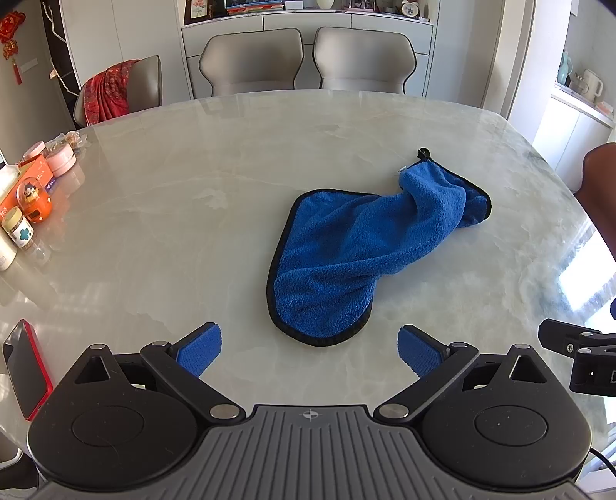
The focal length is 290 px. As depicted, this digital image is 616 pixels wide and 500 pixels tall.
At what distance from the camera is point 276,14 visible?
3.174 feet

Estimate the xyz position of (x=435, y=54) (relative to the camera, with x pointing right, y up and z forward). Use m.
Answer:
(0.637, 1.061, 1.095)

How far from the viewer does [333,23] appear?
3.313 ft

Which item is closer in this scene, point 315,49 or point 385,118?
point 385,118

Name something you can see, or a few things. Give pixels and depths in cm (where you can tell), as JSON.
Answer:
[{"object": "red cloth", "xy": [107, 92], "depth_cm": 81.1}, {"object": "red phone", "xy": [25, 369]}, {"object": "marble table", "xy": [173, 215], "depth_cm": 37.6}, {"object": "blue towel", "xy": [357, 250], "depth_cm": 30.1}]

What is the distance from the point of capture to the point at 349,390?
237 mm

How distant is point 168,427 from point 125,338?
27.5cm

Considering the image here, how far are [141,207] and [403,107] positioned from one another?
61.9 cm

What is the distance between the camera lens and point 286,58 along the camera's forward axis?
98.2cm

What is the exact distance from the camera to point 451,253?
332 millimetres

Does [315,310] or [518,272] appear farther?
[518,272]

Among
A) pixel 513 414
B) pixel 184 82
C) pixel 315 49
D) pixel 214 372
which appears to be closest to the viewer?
pixel 513 414

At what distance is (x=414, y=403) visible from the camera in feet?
0.210

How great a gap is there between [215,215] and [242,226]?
4.8 centimetres

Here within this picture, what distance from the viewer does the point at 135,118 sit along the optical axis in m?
0.639

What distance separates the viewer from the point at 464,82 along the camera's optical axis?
47.09 inches

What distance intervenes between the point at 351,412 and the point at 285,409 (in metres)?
0.016

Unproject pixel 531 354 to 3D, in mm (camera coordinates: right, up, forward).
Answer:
(79, -33, 77)
